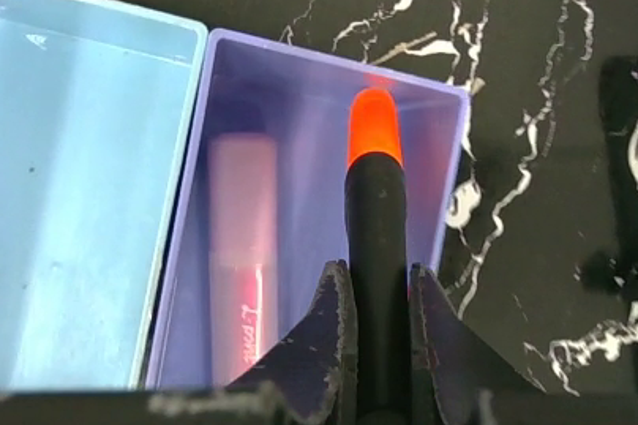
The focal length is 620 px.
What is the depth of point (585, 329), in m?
0.279
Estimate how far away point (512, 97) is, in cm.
26.1
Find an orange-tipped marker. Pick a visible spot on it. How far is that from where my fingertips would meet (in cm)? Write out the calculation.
Where the fingertips would meet: at (387, 281), depth ~ 14.9 cm
Orange-tipped marker: at (376, 182), depth ~ 15.8 cm
Forward = object depth - fingertip depth = 15.8 - 14.9 = 0.9 cm
Right of the fingertips ~ -0.3 cm
Down from the fingertips ~ -2.4 cm
Straight-line distance = sqrt(forward**2 + right**2 + down**2) = sqrt(0.9**2 + (-0.3)**2 + (-2.4)**2) = 2.6 cm
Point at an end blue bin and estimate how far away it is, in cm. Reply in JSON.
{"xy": [38, 100], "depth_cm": 20.6}
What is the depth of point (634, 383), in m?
0.288
